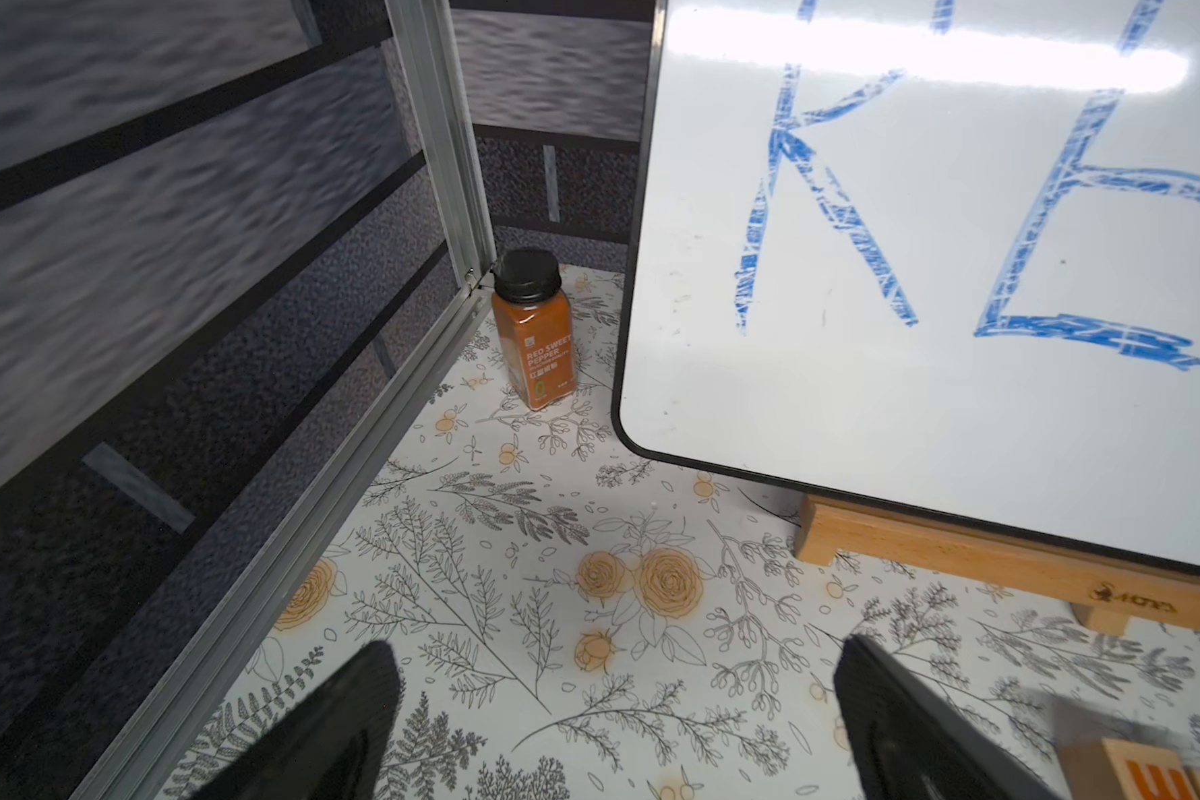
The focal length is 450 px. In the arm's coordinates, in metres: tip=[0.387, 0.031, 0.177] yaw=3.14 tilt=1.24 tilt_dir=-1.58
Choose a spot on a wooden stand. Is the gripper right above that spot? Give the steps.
Wooden stand: pixel (1111, 589)
Where the gripper would land: (607, 774)
Offset right in the image ≈ 0.241 m
Offset up in the image ≈ 0.058 m
Image right, in the arm's axes = (cos(yaw), sin(yaw)) = (cos(3.14), sin(3.14)) = (-1.000, 0.002)
Image up, in the arm's axes = (-sin(yaw), cos(yaw)) = (-0.002, -1.000)
Move = offset right × image right + offset up × image up = 0.241 × (-1.000, 0.002) + 0.058 × (-0.002, -1.000) = (-0.241, -0.058) m
New position = tip + move = (0.387, 0.031) + (-0.241, -0.058) = (0.146, -0.027) m
Distance to move = √((-0.241)² + (-0.058)²) = 0.248 m
Lined up (within 0.02 m)? 0.248 ≥ 0.02, so no
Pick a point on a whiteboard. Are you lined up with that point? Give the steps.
Whiteboard: pixel (940, 277)
Where the gripper would land: (607, 774)
Offset right in the image ≈ 0.149 m
Offset up in the image ≈ 0.148 m
Image right, in the arm's axes = (cos(yaw), sin(yaw)) = (cos(3.14), sin(3.14)) = (-1.000, 0.002)
Image up, in the arm's axes = (-sin(yaw), cos(yaw)) = (-0.002, -1.000)
Move = offset right × image right + offset up × image up = 0.149 × (-1.000, 0.002) + 0.148 × (-0.002, -1.000) = (-0.149, -0.148) m
New position = tip + move = (0.387, 0.031) + (-0.149, -0.148) = (0.238, -0.117) m
Distance to move = √((-0.149)² + (-0.148)²) = 0.210 m
Lined up (within 0.02 m)? 0.210 ≥ 0.02, so no
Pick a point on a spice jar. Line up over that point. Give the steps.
Spice jar: pixel (531, 305)
Where the gripper would land: (607, 774)
Offset right in the image ≈ -0.048 m
Offset up in the image ≈ 0.212 m
Image right, in the arm's axes = (cos(yaw), sin(yaw)) = (cos(3.14), sin(3.14)) = (-1.000, 0.002)
Image up, in the arm's axes = (-sin(yaw), cos(yaw)) = (-0.002, -1.000)
Move = offset right × image right + offset up × image up = -0.048 × (-1.000, 0.002) + 0.212 × (-0.002, -1.000) = (0.048, -0.212) m
New position = tip + move = (0.387, 0.031) + (0.048, -0.212) = (0.435, -0.181) m
Distance to move = √(0.048² + (-0.212)²) = 0.217 m
Already lined up (within 0.02 m)? 0.217 ≥ 0.02, so no
